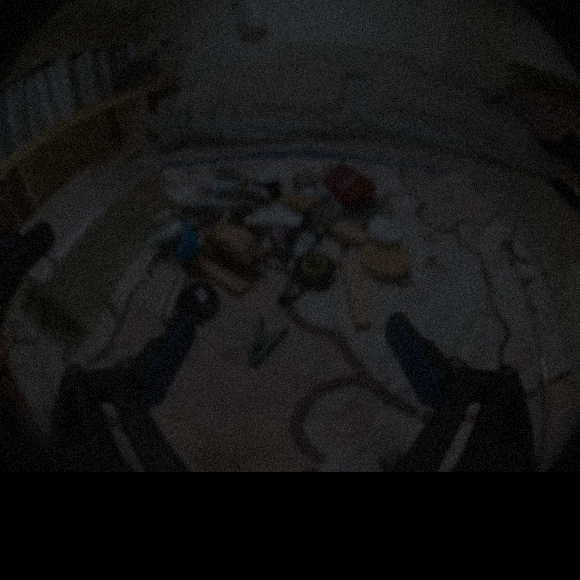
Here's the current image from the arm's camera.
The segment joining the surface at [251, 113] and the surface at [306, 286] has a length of 70.6 centimeters.
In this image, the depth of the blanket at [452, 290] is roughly 22.7 centimeters.
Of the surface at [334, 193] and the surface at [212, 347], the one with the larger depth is the surface at [334, 193].
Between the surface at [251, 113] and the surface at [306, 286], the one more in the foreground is the surface at [306, 286].
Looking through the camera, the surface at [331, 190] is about 35.9 centimeters away.
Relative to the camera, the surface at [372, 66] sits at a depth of 73.3 centimeters.
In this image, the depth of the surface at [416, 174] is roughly 43.2 centimeters.
